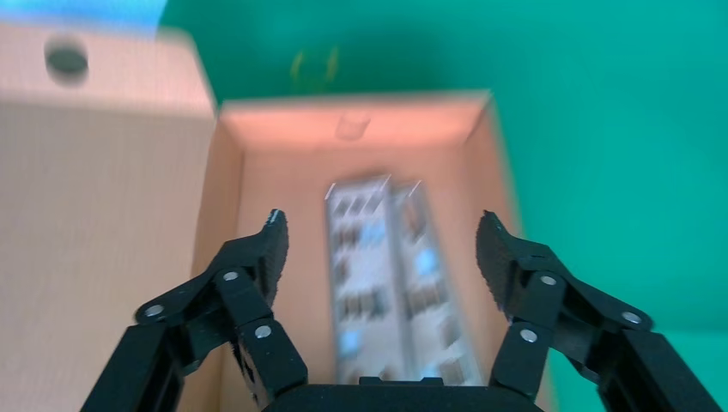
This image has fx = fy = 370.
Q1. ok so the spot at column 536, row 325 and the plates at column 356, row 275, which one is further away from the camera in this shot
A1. the plates at column 356, row 275

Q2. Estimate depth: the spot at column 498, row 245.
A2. 0.140 m

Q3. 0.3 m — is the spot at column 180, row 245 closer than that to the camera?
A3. yep

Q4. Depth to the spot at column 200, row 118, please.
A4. 0.230 m

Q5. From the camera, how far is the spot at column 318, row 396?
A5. 0.073 m

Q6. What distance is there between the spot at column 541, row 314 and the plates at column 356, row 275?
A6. 0.156 m

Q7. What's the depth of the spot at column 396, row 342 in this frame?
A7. 0.227 m

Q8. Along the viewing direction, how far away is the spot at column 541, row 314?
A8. 0.098 m

